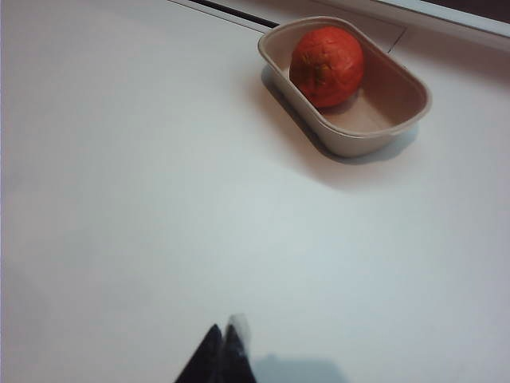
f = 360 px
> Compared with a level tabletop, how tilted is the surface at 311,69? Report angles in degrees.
61 degrees.
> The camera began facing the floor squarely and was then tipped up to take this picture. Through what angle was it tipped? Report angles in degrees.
37 degrees.
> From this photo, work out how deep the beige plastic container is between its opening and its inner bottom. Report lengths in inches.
1.9 inches.
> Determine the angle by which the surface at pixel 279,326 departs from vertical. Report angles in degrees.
90 degrees.
